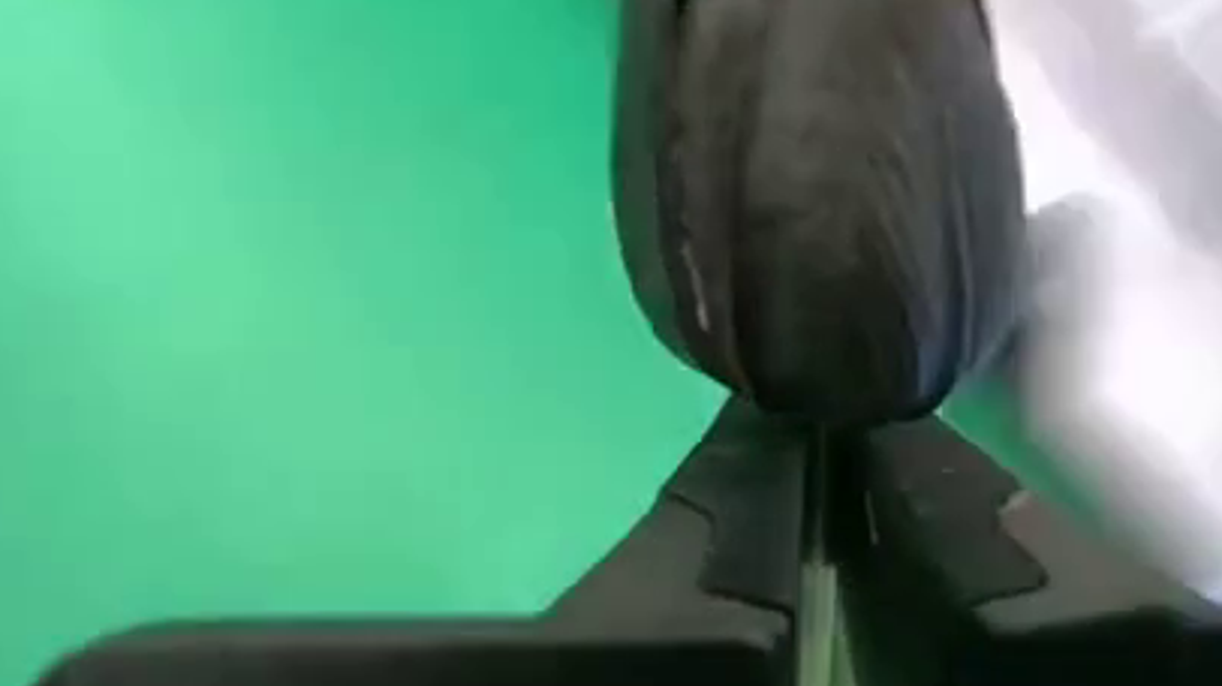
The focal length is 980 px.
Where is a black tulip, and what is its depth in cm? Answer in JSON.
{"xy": [817, 176], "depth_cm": 8.6}
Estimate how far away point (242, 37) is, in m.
0.354
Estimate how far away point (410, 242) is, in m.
0.346
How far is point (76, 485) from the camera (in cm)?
28.0
